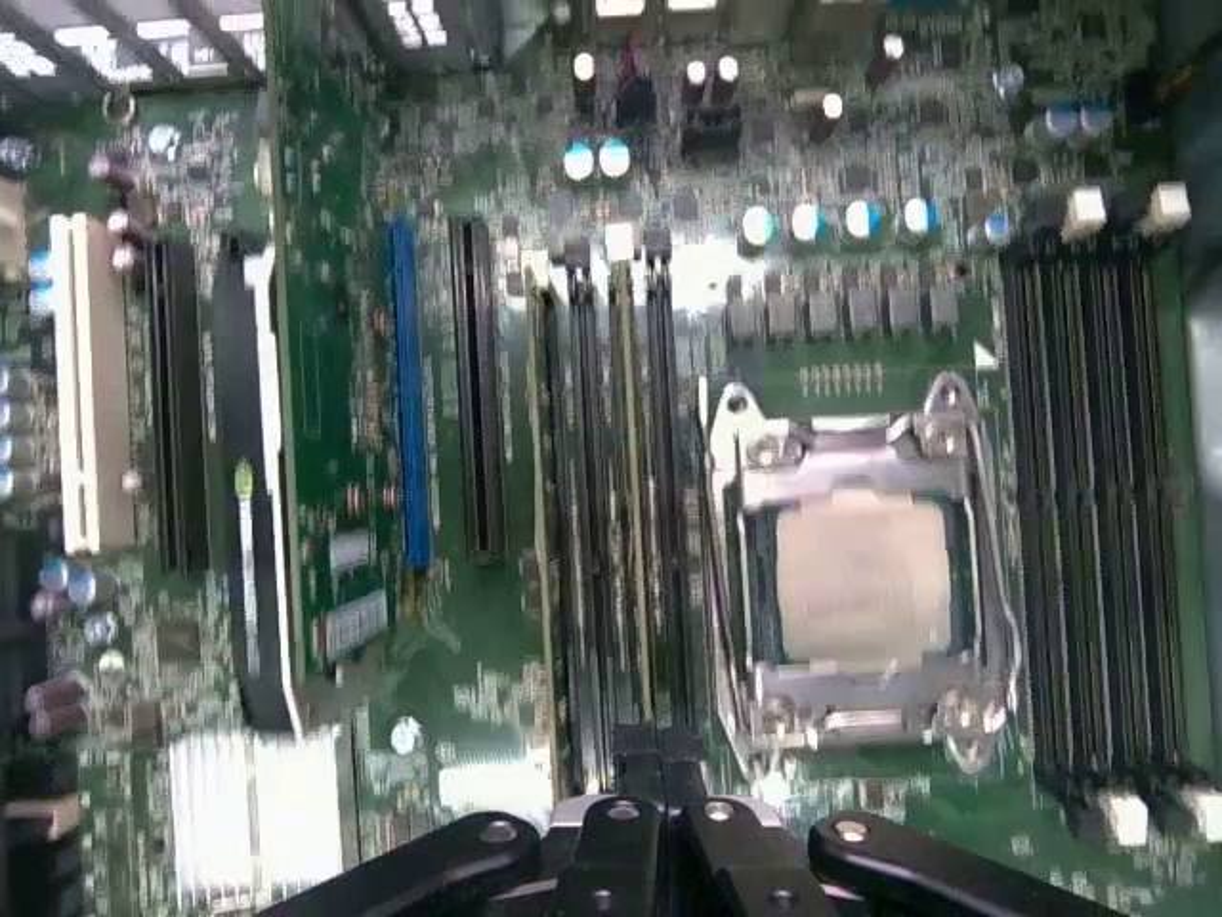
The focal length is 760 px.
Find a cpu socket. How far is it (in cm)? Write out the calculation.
Pixel: (867, 629)
Endpoints: (855, 417), (870, 742)
Size in pixels = √((870 − 855)² + (742 − 417)²) = 325 px
Physical size ≈ 8.4 cm
Distance = focal length × physical size / size in pixels = 760 × 8.4 / 325 = 19.6 cm
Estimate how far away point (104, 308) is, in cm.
19.6
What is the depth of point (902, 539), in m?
0.192
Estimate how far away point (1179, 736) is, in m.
0.192
